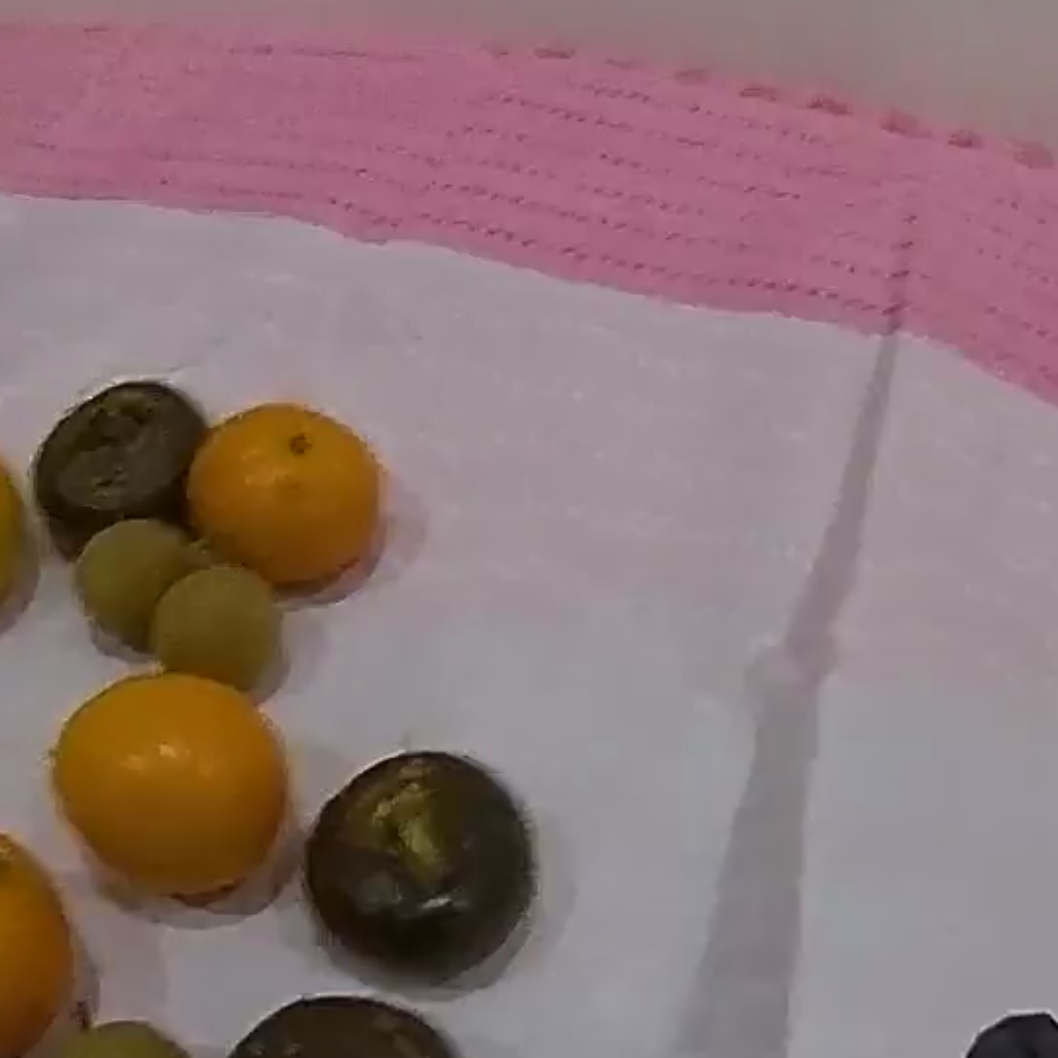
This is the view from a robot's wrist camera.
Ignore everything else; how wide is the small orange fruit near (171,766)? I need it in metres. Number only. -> 0.036
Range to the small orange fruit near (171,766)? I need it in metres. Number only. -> 0.188
